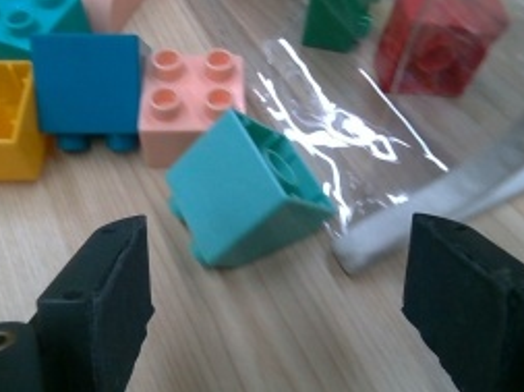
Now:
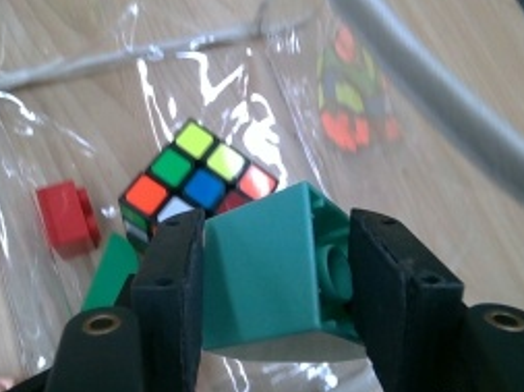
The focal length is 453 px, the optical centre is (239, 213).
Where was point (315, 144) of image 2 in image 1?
out of view
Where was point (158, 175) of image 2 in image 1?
out of view
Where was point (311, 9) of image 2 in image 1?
out of view
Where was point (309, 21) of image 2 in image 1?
out of view
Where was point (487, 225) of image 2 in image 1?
out of view
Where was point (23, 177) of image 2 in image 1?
out of view
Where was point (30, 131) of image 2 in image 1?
out of view
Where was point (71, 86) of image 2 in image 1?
out of view
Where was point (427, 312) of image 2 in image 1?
on the gripper
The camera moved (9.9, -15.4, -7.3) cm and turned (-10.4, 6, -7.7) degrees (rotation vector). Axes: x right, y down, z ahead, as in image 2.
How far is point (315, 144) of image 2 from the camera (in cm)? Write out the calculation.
In image 1: out of view, so can't triangulate
Estimated depth ≈ 29.8 cm
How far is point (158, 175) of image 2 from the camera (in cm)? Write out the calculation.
In image 1: out of view, so can't triangulate
Estimated depth ≈ 21.0 cm
